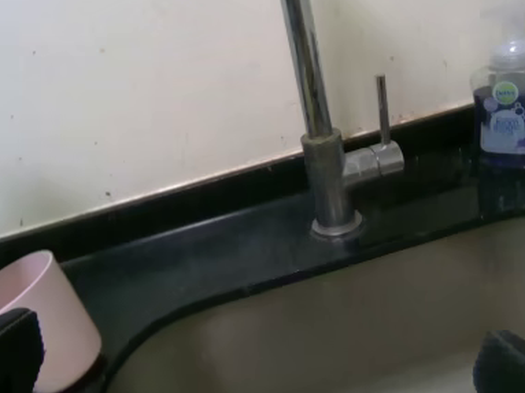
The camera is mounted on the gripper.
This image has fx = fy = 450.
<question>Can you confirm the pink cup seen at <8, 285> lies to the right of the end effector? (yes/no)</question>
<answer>no</answer>
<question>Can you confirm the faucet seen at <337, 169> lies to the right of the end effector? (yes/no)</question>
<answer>yes</answer>
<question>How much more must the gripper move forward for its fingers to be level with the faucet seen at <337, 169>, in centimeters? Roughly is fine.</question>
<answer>31 centimeters.</answer>
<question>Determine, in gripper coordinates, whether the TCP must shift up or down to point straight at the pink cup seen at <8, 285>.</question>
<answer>Move down.</answer>
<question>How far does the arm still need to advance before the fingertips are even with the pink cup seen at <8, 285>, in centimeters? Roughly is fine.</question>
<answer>19 centimeters in the pointing direction.</answer>
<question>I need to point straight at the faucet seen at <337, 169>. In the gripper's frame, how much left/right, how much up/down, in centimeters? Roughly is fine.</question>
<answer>Move 7 centimeters right and 11 centimeters down.</answer>
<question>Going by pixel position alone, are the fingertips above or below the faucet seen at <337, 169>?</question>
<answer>The fingertips appear below the faucet seen at <337, 169> in the photo.</answer>
